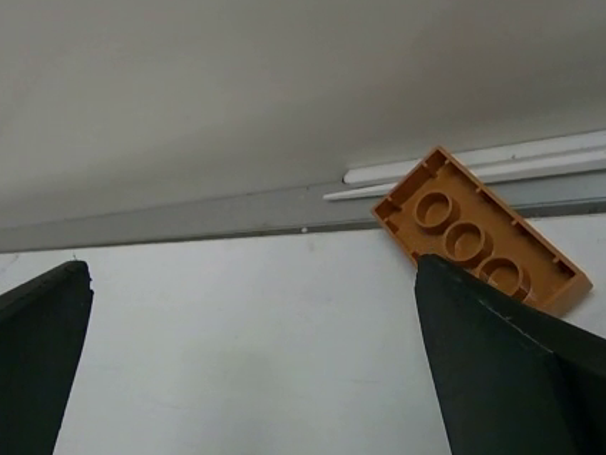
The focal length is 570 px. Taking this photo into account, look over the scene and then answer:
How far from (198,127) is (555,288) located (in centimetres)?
16.1

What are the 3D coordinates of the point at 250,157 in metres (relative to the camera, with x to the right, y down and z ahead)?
(-0.025, -0.033, 0.262)

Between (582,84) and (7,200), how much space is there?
0.387 metres

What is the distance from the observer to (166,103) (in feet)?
0.775

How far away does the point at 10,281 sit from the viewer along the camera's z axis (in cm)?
38.4

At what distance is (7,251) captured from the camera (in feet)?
1.453

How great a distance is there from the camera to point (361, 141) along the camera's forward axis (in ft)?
0.752

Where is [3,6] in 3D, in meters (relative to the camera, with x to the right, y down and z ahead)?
(-0.111, -0.082, 0.198)

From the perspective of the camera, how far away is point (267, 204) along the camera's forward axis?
27.3cm

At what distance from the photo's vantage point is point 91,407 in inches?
10.38

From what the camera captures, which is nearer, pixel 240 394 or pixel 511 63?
pixel 511 63

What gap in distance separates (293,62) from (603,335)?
12.4 centimetres

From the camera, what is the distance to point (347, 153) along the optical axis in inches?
9.34

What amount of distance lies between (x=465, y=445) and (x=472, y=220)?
76 millimetres

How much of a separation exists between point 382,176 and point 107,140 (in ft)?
0.476

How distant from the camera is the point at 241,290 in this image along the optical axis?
23.5cm

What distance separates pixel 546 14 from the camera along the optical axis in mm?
150

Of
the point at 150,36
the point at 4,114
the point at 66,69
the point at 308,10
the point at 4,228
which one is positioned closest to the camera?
the point at 308,10

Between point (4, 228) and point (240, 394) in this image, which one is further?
point (4, 228)

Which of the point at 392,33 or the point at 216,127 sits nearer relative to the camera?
the point at 392,33

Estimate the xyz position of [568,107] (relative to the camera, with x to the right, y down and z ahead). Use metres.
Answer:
(0.085, -0.038, 0.182)

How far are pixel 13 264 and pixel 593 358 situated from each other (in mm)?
398

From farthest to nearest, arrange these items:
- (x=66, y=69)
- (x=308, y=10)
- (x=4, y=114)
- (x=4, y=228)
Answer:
(x=4, y=228) > (x=4, y=114) > (x=66, y=69) > (x=308, y=10)
